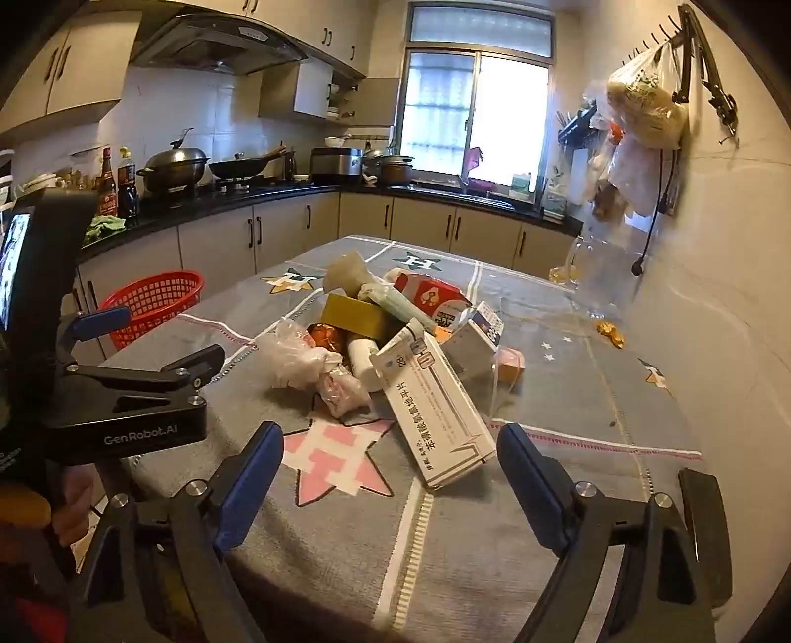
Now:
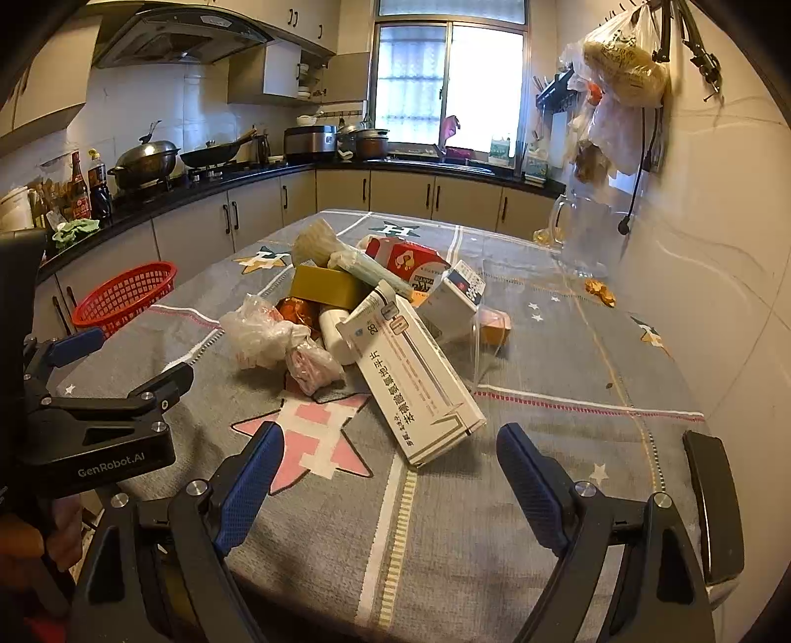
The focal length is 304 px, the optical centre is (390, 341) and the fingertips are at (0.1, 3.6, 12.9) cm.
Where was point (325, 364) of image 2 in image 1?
[354, 390]
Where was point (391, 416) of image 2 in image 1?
[413, 442]
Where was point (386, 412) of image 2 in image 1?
[409, 438]
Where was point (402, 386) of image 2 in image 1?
[426, 416]
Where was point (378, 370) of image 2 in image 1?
[404, 399]
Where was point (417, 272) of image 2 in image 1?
[440, 308]
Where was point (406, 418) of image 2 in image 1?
[427, 445]
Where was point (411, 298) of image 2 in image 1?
[434, 333]
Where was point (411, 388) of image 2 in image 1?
[433, 418]
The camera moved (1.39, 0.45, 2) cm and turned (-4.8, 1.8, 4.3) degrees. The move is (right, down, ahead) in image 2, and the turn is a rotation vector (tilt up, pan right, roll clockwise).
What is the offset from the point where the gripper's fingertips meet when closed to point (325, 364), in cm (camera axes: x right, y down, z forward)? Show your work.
Same point in image 1: (354, 390)
Lens distortion: small
Corrected for the turn = (354, 390) rotated by (4.8, -1.8, -4.3) degrees = (348, 367)
Parallax in x = 348 - 325 = 23 px
Pixels from centre = 348 - 390 = -42 px
Depth = (focal length * move right - pixels from centre * move ahead) / parallax = (304 * 1.39 - (-42) * 2) / 23 = (422.56 - (-84)) / 23 = 506.56 / 23 = 22.0 cm
Right of the camera = (x - centre x) * depth / focal length = (325 - 390) * 22.0 / 304 = -4.7 cm
Down from the camera = (y - centre y) * depth / focal length = (364 - 341) * 22.0 / 304 = 1.7 cm
Offset = (right, down, depth) - fingertips = (-4.7, 1.7, 22.0) - (0.1, 3.6, 12.9) = (-4.8, -1.9, 9.1) cm
Would the fingertips close on that exact spot? no
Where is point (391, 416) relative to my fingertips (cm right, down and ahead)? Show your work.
Same point in image 1: (413, 442)
Lens distortion: too large to triangulate
Depth by eye ~ 18.9 cm
Right of the camera = (x - centre x) * depth / focal length = (391 - 390) * 18.9 / 304 = 0.1 cm
Down from the camera = (y - centre y) * depth / focal length = (416 - 341) * 18.9 / 304 = 4.7 cm
Offset = (right, down, depth) - fingertips = (0.1, 4.7, 18.9) - (0.1, 3.6, 12.9) = (0.0, 1.1, 6.0) cm
Would the fingertips close on that exact spot? no
